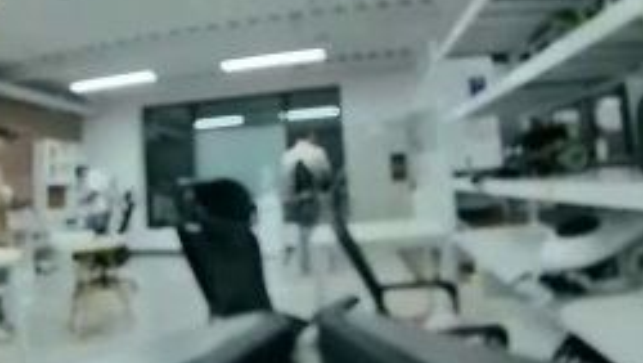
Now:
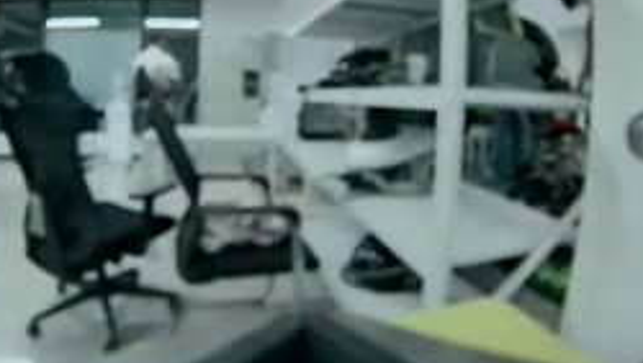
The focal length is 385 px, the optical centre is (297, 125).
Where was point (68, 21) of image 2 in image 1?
[214, 121]
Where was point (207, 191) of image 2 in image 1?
[392, 303]
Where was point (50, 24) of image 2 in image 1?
[198, 125]
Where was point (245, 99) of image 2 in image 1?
[394, 182]
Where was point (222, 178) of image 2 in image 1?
[404, 287]
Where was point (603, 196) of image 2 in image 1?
out of view
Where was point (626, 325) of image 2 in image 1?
out of view
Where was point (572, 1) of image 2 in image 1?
out of view
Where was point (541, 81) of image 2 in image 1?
out of view
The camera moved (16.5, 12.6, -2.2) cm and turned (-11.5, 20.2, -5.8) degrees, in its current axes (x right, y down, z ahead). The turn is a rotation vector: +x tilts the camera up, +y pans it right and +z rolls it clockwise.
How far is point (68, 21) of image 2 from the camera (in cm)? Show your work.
Match in image 1: (214, 121)
Lens distortion: too large to triangulate
Depth ≈ 455.3 cm
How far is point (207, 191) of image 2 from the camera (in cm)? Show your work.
Match in image 1: (392, 303)
Lens distortion: too large to triangulate
Depth ≈ 167.0 cm
